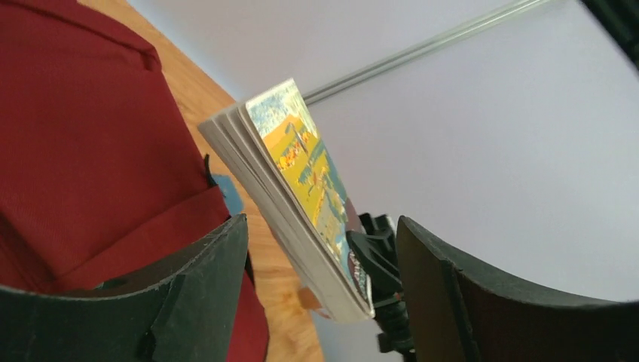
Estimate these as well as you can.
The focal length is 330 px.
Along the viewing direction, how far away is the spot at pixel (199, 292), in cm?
Roughly 8.9 centimeters.
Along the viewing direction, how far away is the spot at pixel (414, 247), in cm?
Roughly 11.8 centimeters.
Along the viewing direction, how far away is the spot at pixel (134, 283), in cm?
Roughly 7.3 centimeters.
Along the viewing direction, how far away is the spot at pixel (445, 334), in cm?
Roughly 8.8 centimeters.
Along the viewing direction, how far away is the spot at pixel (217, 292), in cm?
Roughly 10.3 centimeters.
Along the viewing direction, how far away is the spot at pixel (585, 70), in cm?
Roughly 79.3 centimeters.
